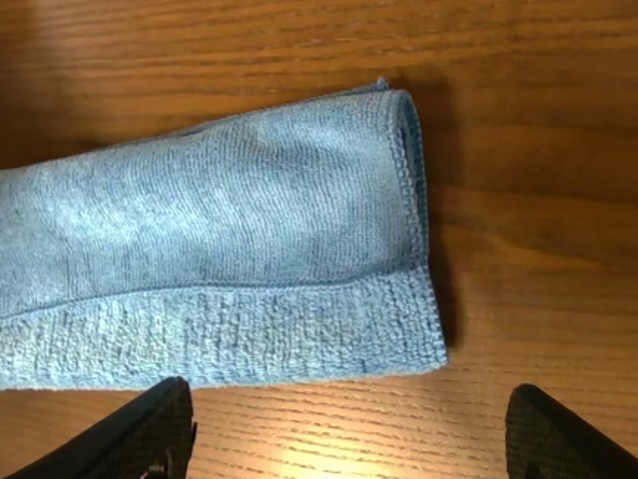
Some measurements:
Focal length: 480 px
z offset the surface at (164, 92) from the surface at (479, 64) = 54 millimeters
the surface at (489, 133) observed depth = 173 millimeters
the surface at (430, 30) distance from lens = 184 millimeters
